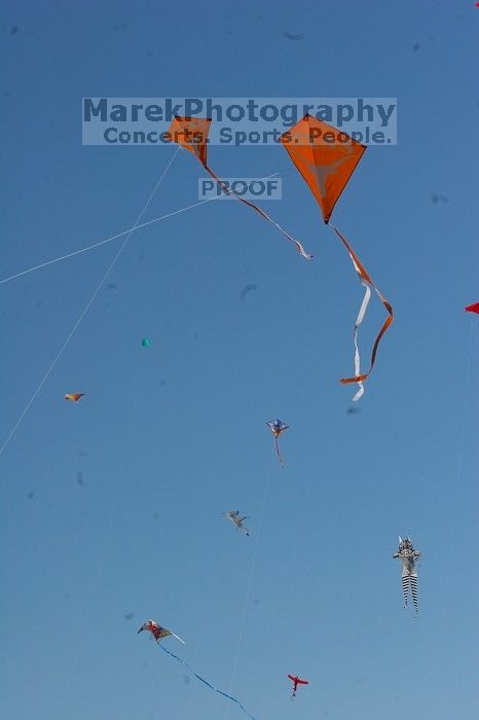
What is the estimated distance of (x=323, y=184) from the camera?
9.76m

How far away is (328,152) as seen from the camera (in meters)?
9.71

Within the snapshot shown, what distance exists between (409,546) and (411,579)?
60 centimetres

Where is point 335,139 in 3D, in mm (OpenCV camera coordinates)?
(1094, -2510, 9680)

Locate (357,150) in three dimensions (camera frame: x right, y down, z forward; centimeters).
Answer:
(134, -238, 966)

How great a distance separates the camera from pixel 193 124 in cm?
1048

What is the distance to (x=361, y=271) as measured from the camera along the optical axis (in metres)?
8.77

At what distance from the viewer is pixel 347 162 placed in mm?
9727

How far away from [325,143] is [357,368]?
9.38 ft

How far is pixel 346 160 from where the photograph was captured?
9.73m

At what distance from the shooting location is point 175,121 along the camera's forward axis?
34.4 feet

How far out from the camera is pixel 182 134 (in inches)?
412

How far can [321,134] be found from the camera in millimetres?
9672

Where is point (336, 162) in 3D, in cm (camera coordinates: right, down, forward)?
(111, -227, 973)
